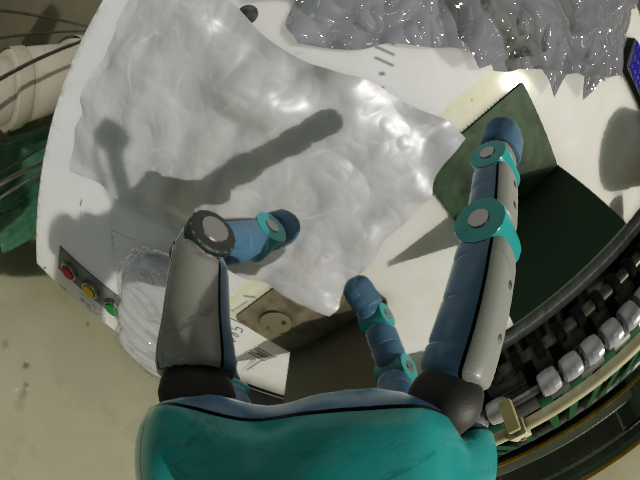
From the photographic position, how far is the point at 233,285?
238mm

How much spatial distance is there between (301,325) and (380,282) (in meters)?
0.092

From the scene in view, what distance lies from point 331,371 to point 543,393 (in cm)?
27.3

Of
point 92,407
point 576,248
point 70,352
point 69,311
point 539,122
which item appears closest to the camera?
point 576,248

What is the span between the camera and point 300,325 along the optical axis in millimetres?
262

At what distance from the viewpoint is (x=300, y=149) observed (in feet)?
0.522

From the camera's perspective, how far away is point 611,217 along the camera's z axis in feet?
0.344

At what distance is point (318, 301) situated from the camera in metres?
0.221

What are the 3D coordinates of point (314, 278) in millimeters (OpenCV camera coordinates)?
(-4, 30, 211)

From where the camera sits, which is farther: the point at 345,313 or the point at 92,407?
the point at 92,407

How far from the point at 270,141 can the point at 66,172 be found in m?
0.217

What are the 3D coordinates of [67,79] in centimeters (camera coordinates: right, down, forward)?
(-21.6, -13.7, 12.6)

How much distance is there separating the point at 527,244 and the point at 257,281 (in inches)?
8.88

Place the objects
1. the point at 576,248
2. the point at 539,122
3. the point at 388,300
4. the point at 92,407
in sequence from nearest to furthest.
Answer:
the point at 576,248
the point at 539,122
the point at 388,300
the point at 92,407

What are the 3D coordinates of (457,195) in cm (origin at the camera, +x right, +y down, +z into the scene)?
(10.4, -3.4, 18.3)

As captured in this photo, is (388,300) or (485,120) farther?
(388,300)

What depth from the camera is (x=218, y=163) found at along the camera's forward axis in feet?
0.535

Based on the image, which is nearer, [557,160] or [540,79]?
[540,79]

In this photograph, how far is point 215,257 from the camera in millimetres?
64

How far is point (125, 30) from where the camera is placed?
0.361ft

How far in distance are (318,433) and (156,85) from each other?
0.195m

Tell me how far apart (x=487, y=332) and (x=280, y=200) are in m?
0.156

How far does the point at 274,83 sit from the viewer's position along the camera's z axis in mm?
134
